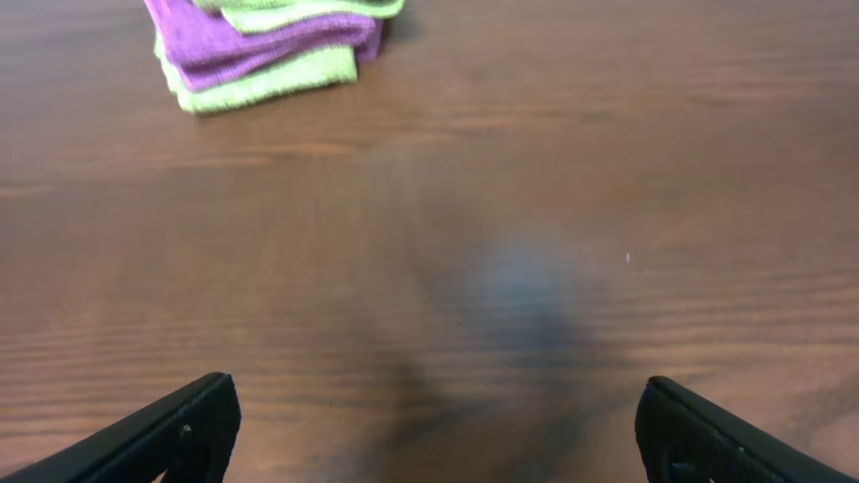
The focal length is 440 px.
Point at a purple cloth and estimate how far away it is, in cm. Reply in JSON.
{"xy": [212, 52], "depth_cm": 31.0}
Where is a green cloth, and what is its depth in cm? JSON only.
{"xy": [320, 67], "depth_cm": 33.7}
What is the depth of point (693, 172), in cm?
27.0
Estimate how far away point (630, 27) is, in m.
0.368
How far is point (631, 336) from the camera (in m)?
0.213
